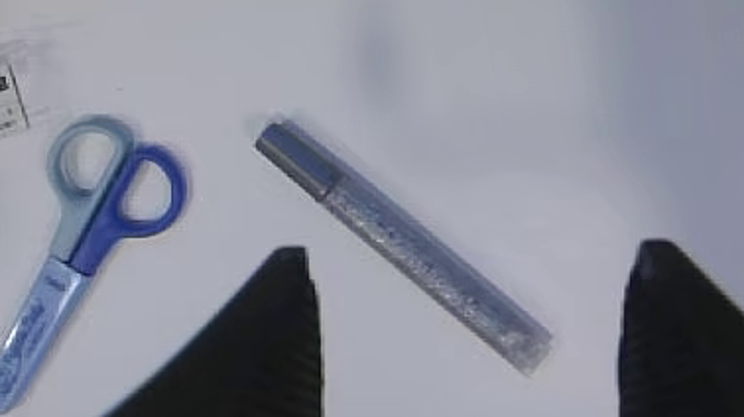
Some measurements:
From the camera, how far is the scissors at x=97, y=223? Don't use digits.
Fourteen inches.
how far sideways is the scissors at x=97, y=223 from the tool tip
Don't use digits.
Five inches left.
